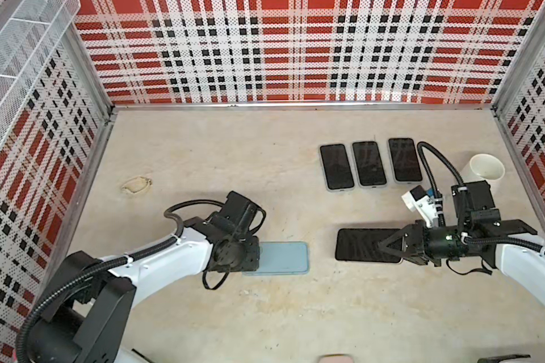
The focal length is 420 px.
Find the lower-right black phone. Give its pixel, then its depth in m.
(368, 158), 1.176 m
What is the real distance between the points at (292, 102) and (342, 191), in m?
0.381
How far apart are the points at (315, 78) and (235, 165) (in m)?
0.361
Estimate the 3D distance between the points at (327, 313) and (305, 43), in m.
0.681
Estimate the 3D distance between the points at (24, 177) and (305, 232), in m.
0.631
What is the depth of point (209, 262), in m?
0.645
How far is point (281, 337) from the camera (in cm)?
83.4
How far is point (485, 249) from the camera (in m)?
0.642
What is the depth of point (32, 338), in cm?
44.7
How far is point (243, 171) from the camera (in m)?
1.089
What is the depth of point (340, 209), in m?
1.027
